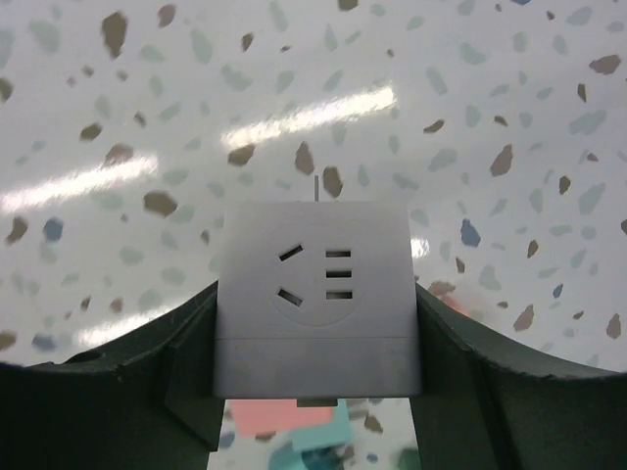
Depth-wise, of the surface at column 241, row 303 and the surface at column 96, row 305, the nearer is the surface at column 241, row 303.
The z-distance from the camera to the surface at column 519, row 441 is 6.1 cm.
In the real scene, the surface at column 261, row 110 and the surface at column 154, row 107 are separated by 6.5 cm, point to point.
